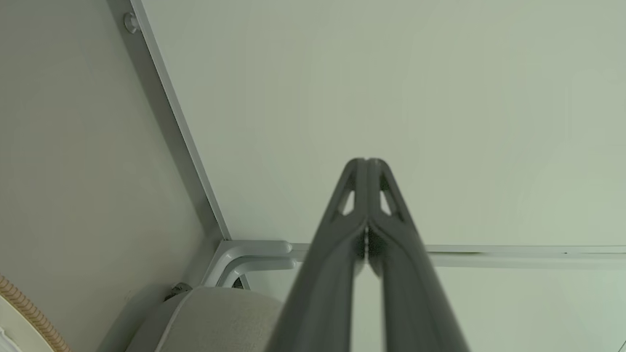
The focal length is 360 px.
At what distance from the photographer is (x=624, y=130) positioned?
56.6cm

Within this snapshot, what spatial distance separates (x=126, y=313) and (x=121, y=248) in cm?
12.8

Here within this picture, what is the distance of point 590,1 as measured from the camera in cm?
46.8

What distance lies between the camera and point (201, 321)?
0.659m

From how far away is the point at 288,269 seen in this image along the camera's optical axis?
967mm

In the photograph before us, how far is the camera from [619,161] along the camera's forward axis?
606mm

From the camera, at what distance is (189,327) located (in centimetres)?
65.3

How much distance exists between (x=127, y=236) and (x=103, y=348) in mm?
191

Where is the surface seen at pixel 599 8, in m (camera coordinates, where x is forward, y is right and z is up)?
(0.469, 0.433, 0.253)

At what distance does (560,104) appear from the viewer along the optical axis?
579 mm

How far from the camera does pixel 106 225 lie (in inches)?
25.42

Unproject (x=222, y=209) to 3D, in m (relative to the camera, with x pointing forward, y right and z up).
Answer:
(0.963, -0.227, -0.086)

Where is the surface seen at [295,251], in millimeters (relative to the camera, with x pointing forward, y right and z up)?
(955, -40, -195)

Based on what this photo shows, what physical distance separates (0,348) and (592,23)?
86.1cm

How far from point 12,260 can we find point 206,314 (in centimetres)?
29.6

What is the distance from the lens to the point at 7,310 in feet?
1.207
